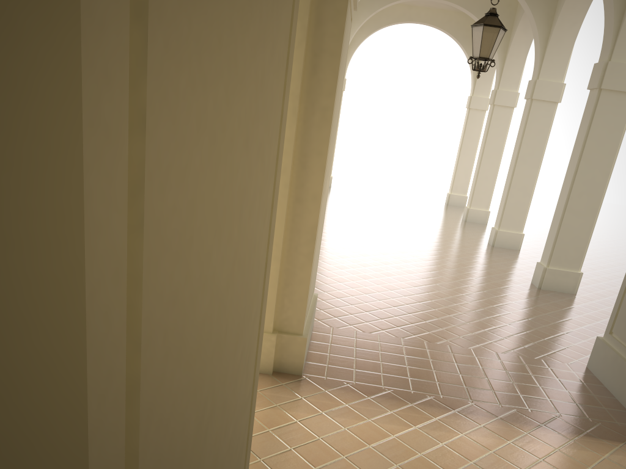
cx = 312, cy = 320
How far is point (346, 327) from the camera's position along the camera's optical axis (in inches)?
273

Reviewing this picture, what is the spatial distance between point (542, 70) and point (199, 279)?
45.7 ft

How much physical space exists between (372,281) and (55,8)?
28.9 feet

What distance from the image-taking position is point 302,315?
532cm

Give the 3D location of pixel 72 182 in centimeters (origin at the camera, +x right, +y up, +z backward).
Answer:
(-22, 13, -49)

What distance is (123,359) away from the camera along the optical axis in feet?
2.15

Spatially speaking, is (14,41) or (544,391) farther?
(544,391)

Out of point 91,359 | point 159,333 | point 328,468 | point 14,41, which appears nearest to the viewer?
point 14,41

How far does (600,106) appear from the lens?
9.12 m

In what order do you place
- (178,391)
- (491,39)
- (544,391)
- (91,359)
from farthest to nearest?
1. (491,39)
2. (544,391)
3. (178,391)
4. (91,359)

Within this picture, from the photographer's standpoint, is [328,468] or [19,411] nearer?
[19,411]

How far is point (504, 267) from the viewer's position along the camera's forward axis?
11610mm

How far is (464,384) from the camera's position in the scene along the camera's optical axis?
581 centimetres

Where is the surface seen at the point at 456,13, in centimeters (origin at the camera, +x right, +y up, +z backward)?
(504, 1077, -1882)

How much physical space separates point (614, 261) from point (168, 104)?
52.0ft

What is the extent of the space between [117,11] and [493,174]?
17931mm

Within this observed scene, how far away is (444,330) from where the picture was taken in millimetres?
7359

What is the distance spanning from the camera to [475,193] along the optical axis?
17140 millimetres

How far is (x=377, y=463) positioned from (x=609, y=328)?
3.93 m

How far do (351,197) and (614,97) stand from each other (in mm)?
10813

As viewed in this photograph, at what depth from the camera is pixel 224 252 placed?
1130 mm

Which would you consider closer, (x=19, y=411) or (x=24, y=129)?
(x=24, y=129)

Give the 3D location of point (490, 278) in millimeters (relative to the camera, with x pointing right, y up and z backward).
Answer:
(3498, 821, -10546)
